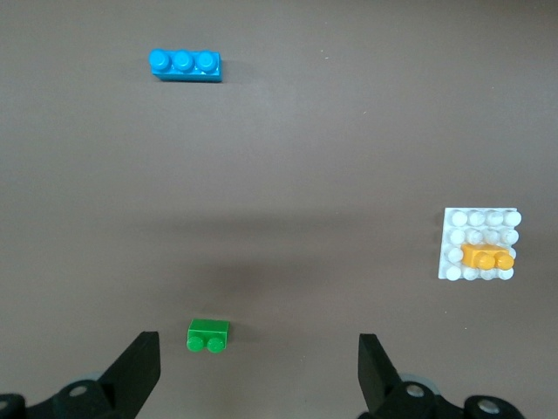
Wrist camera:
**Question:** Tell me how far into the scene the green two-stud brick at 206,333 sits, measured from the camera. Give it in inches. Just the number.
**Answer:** 21.5

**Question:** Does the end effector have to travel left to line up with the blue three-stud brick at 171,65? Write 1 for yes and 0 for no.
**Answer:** 1

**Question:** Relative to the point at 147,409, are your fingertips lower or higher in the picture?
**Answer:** higher

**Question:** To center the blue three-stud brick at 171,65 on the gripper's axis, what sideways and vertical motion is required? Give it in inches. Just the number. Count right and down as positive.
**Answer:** -5.6, -9.4

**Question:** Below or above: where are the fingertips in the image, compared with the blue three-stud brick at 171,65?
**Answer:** below

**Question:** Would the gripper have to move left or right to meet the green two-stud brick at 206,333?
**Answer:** left

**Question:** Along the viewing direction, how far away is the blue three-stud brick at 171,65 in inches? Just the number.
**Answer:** 18.3

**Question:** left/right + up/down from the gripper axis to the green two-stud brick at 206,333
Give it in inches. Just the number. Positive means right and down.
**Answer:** -4.4, 6.5

